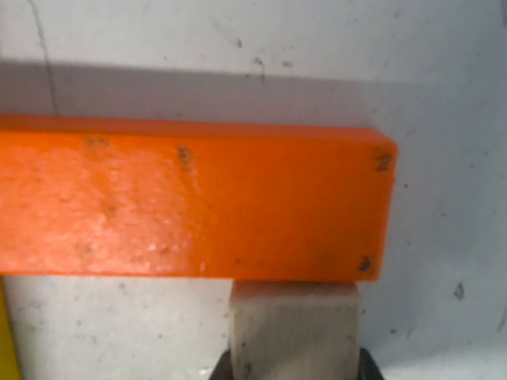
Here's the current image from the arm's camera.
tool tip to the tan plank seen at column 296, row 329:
0.029 m
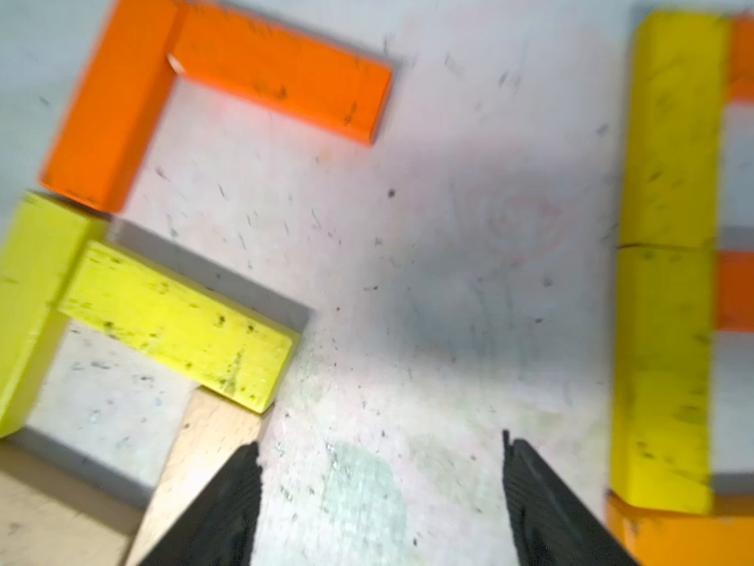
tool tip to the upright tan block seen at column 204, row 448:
0.085 m
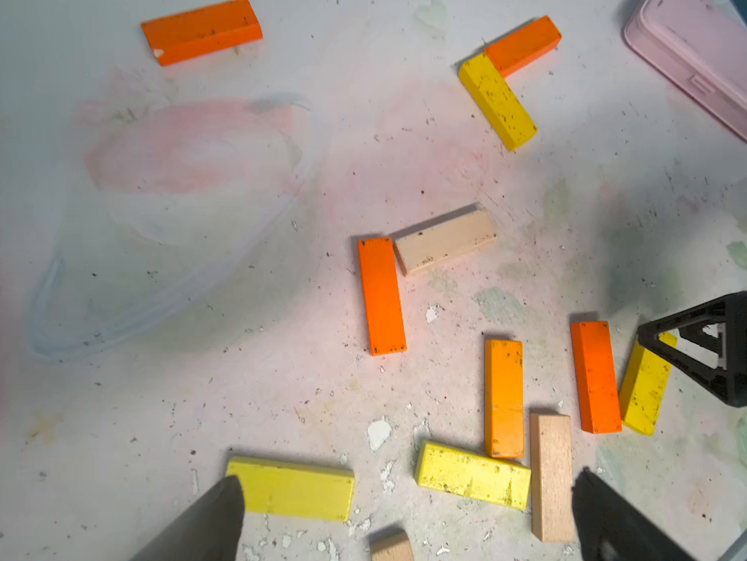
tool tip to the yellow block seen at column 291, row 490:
0.184 m
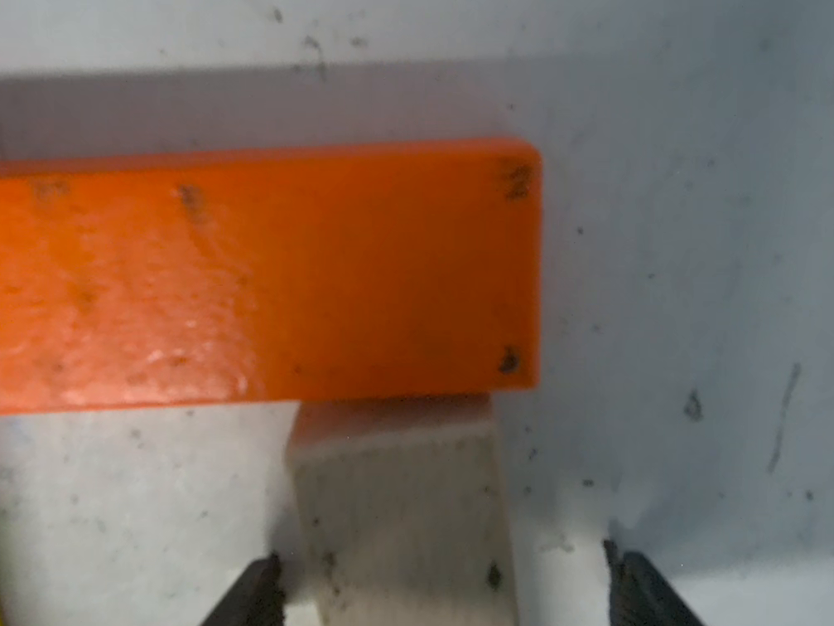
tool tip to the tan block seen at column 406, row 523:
0.024 m
